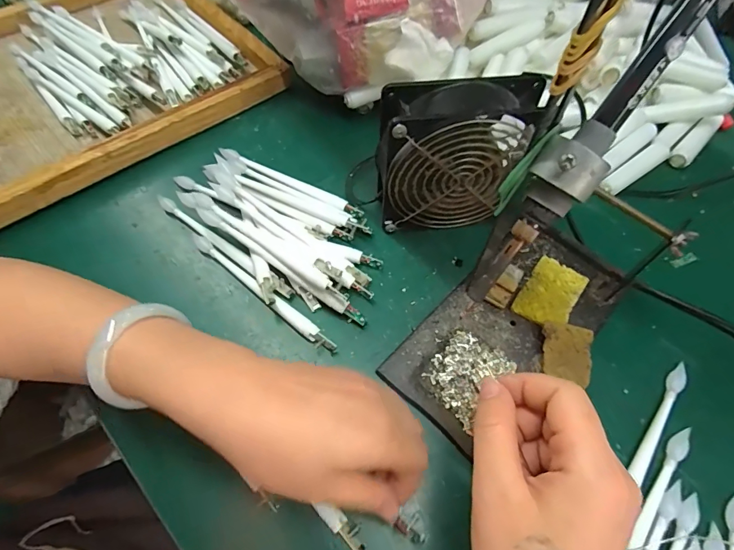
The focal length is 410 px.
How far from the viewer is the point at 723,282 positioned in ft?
1.104

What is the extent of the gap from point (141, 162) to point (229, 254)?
0.143 metres

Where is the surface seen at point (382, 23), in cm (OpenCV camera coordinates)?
(1.3, -20.9, 34.2)

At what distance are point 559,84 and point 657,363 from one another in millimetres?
239

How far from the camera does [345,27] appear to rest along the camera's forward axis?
0.343 meters

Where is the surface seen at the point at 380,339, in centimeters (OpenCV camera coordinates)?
(1.0, 4.9, 31.5)

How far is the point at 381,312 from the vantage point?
1.072 ft

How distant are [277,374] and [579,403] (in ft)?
0.485

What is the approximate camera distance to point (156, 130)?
1.264 ft

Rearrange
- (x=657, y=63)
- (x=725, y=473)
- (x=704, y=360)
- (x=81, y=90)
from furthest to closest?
(x=81, y=90)
(x=704, y=360)
(x=725, y=473)
(x=657, y=63)

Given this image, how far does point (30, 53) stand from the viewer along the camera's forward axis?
1.431 feet

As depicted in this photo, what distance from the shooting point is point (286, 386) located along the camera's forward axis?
214mm

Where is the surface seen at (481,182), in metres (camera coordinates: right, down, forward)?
(0.088, -0.071, 0.315)

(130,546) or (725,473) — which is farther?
(130,546)

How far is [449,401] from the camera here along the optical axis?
0.284 m

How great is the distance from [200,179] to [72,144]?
5.23 inches

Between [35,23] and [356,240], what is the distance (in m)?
0.430

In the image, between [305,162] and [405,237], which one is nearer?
[405,237]

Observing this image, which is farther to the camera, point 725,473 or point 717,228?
point 717,228

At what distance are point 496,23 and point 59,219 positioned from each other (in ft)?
1.464

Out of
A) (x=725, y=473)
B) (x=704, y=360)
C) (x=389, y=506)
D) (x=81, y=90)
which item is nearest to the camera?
(x=389, y=506)

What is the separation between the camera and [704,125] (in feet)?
1.306

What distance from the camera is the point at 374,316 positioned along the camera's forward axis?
32.5 centimetres
